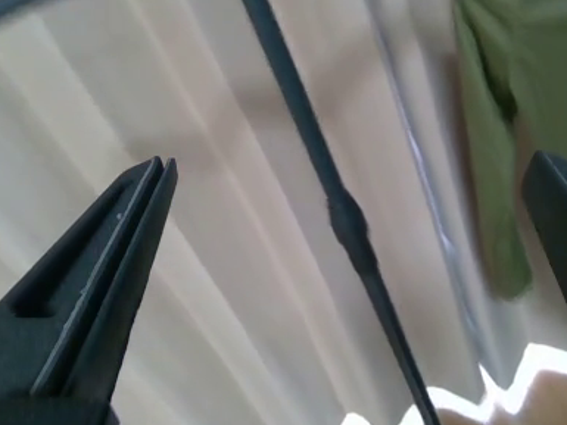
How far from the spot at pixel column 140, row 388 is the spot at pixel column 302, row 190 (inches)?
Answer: 20.6 in
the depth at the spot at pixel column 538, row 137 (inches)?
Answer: 20.8 in
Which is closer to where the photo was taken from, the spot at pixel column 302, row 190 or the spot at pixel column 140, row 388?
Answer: The spot at pixel column 302, row 190
